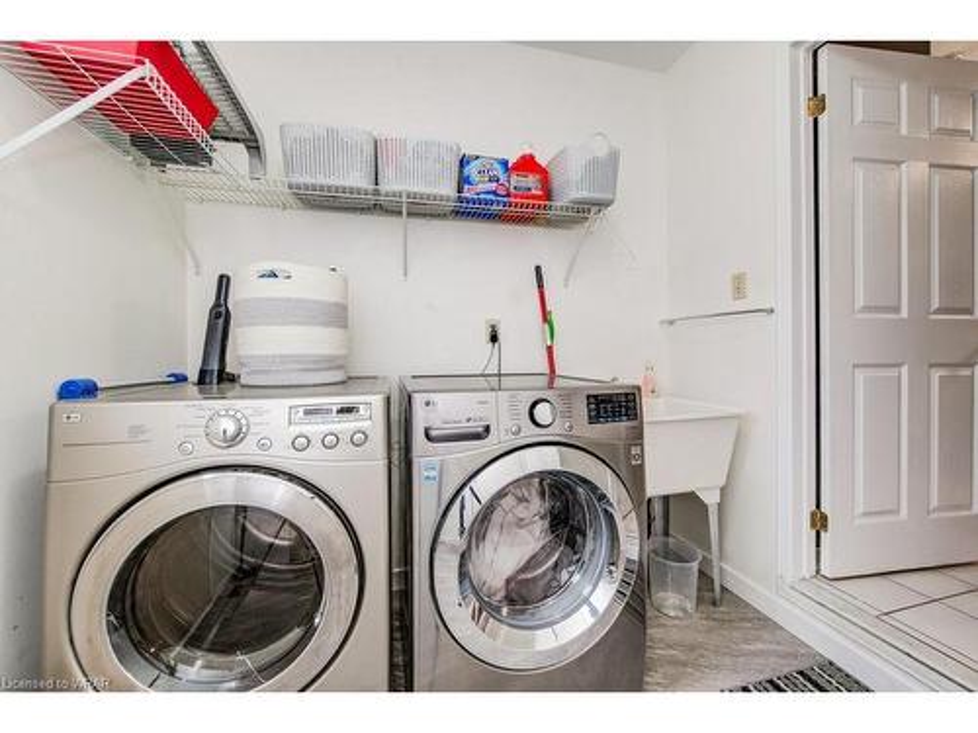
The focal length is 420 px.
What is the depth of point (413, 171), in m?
1.535
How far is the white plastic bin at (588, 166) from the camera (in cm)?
164.3
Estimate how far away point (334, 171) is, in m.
1.474
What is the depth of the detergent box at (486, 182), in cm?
163.6
